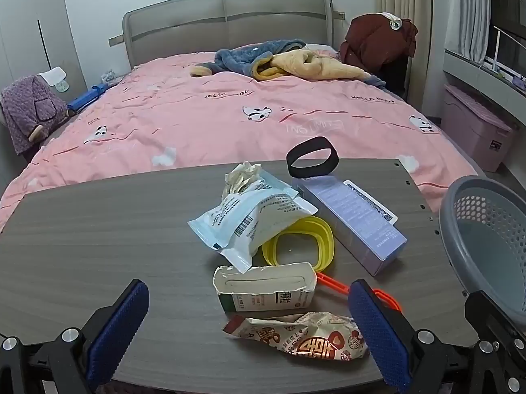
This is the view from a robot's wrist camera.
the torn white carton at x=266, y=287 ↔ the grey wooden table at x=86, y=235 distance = 270 mm
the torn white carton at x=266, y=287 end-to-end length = 81 mm
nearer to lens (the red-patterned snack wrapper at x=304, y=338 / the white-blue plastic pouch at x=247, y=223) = the red-patterned snack wrapper
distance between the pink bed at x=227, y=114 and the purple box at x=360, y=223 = 548 mm
